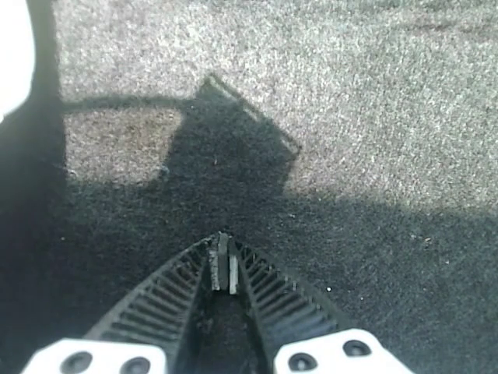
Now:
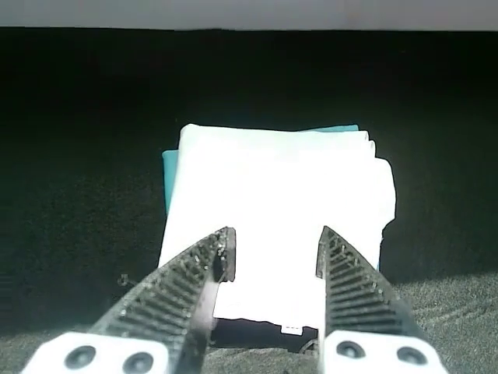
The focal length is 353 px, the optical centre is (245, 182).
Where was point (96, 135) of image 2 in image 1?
out of view
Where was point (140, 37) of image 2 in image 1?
out of view
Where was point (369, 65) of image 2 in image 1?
out of view
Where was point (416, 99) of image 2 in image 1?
out of view
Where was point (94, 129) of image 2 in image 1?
out of view
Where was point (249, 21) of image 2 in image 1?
out of view
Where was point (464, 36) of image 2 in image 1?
out of view
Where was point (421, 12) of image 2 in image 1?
out of view
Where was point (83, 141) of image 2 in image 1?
out of view
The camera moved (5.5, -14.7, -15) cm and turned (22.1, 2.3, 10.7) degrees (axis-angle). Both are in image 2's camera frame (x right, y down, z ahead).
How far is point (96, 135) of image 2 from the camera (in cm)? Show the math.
Match in image 1: out of view, so can't triangulate
Depth ≈ 32.2 cm
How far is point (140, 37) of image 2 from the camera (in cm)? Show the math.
Match in image 1: out of view, so can't triangulate
Depth ≈ 35.7 cm
